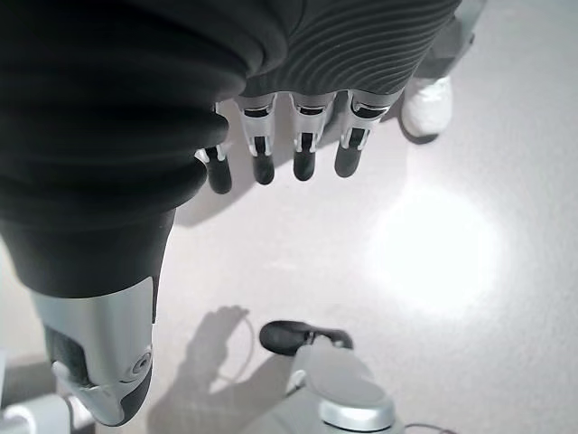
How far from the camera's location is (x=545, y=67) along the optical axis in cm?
52.5

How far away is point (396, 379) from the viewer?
48.9 centimetres

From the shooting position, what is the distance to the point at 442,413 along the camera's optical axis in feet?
1.53

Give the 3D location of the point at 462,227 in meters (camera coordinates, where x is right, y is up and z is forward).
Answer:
(0.325, -0.012, 0.504)

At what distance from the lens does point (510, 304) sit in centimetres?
46.6

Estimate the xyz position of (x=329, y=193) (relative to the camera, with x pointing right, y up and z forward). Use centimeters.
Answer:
(9.4, 5.5, 57.8)

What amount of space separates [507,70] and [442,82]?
0.462 ft

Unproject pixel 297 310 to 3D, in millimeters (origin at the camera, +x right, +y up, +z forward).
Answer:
(27, -179, 551)

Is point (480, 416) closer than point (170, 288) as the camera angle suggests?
Yes

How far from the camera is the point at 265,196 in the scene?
2.006 feet

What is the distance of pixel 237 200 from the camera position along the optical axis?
62.7 centimetres

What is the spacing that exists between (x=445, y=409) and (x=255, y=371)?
0.34 meters

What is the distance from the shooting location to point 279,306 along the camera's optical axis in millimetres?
562

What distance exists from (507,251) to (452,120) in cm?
26.2

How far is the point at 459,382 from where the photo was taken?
18.37 inches

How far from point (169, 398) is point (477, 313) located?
0.61 meters

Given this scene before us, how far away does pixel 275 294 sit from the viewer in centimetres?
56.8

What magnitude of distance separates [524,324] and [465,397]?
0.16 meters

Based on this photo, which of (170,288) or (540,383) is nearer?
(540,383)

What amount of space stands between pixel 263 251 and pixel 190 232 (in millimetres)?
183
